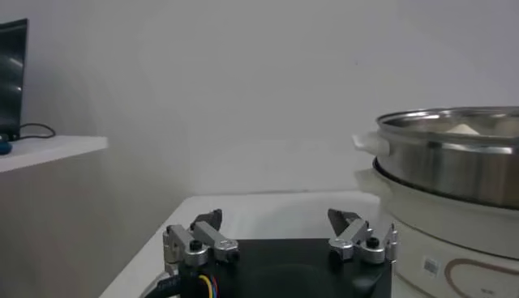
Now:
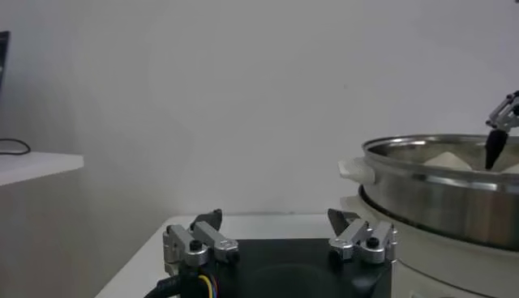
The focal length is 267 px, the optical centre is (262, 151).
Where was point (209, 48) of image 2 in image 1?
[220, 30]
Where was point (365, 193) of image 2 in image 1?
[379, 165]
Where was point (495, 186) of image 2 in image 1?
[510, 150]
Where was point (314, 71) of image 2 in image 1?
[325, 49]
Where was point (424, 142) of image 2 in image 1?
[438, 116]
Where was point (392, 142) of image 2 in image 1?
[406, 116]
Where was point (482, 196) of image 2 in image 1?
[497, 159]
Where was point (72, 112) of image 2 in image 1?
[90, 98]
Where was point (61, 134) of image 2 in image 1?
[80, 120]
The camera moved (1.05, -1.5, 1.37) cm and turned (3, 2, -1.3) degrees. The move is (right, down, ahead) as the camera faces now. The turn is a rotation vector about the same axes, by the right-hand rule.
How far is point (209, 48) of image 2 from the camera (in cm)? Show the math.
Same point in image 1: (220, 30)
Lens distortion: small
With the camera's turn undone = (220, 30) rotated by (-3, -2, 1.3) degrees = (214, 45)
Parallax in x = 214 − 209 = 5 px, too small to triangulate
Depth by eye ≈ 65.0 cm
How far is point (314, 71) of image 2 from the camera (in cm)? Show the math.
Same point in image 1: (325, 49)
Lens distortion: small
With the camera's turn undone = (325, 49) rotated by (-3, -2, 1.3) degrees = (316, 67)
Parallax in y = 67 − 71 = -4 px, too small to triangulate
Depth by eye ≈ 64.3 cm
